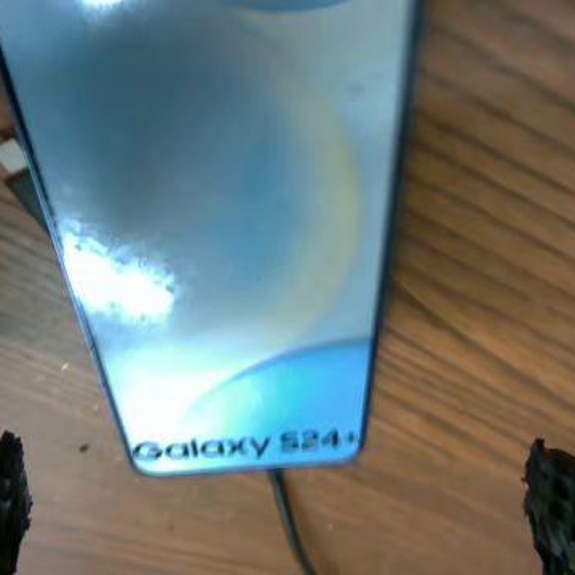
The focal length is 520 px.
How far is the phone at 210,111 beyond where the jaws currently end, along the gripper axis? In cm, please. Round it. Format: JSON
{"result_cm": 3}
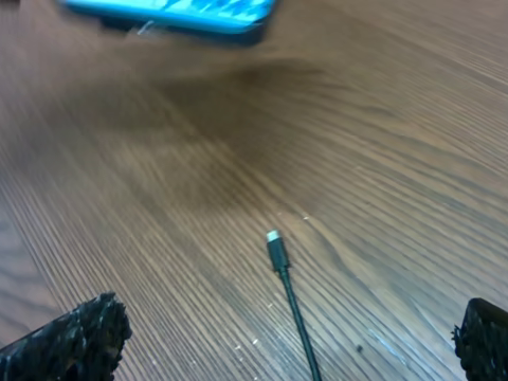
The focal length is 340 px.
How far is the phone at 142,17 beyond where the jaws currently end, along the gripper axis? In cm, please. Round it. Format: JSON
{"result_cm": 12}
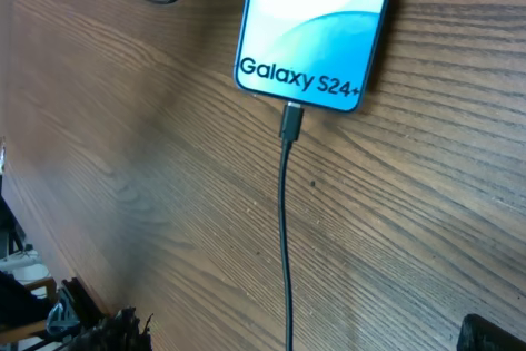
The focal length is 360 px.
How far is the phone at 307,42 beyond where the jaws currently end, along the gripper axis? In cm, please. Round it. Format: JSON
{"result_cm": 17}
